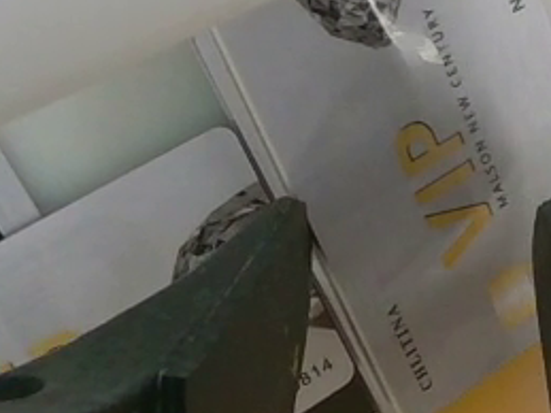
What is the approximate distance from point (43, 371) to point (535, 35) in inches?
4.35

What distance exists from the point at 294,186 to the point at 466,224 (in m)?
0.04

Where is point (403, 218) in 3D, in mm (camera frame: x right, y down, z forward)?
(23, 2, 165)

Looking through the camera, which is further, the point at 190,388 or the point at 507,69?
the point at 507,69

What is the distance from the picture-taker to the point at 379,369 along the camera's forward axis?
17.3cm

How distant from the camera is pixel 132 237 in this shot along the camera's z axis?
15.4cm

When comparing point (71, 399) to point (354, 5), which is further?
point (354, 5)

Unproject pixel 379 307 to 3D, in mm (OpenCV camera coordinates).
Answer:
(19, 18, 169)

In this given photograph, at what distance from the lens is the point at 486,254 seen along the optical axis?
0.17m

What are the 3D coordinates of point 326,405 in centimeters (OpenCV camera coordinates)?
(1.0, 3.6, 17.2)

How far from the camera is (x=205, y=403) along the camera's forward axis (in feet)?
0.28

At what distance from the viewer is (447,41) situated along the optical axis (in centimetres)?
15.8

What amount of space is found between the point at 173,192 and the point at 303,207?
2.2 centimetres

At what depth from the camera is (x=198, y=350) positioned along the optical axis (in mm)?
90

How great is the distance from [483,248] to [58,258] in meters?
0.07

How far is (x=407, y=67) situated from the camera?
15.7 centimetres

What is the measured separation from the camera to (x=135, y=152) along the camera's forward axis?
15.1 cm

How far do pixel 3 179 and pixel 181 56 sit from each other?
32mm

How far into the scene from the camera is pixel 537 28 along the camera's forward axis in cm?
16.2

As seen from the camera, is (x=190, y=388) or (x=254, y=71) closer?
(x=190, y=388)
